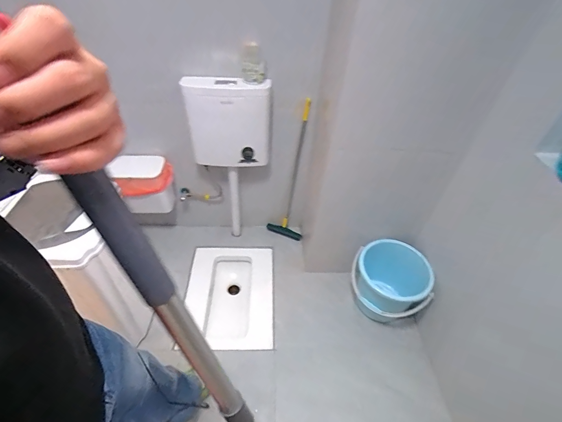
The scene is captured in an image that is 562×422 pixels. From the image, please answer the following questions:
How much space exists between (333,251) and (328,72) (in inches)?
35.85

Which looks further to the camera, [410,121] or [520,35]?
[410,121]

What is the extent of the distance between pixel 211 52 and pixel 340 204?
0.867 m

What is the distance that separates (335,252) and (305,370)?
2.004ft

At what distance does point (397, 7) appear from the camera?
616mm

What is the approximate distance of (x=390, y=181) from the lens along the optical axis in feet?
4.039

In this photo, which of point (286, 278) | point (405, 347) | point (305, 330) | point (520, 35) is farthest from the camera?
point (286, 278)

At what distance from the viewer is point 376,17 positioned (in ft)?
2.437

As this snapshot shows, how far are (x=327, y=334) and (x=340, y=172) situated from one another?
76.0 centimetres

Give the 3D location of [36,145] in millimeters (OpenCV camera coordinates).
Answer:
(-134, -36, 164)

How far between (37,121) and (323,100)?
3.785 ft

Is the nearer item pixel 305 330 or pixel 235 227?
pixel 305 330

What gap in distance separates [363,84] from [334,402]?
117.4 cm

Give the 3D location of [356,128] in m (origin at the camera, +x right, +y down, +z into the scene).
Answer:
(0.311, -0.336, 1.226)

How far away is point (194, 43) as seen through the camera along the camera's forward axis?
1.144 m

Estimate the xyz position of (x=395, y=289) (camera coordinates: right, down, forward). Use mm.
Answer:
(540, 369, 1415)

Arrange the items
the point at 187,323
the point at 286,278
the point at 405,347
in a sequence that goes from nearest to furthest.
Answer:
the point at 187,323 < the point at 405,347 < the point at 286,278

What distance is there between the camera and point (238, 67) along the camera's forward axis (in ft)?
3.766

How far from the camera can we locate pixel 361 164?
4.043 feet

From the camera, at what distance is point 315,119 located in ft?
4.172

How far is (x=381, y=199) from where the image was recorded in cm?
131.9

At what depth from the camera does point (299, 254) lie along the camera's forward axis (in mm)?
1671

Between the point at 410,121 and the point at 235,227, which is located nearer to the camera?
the point at 410,121
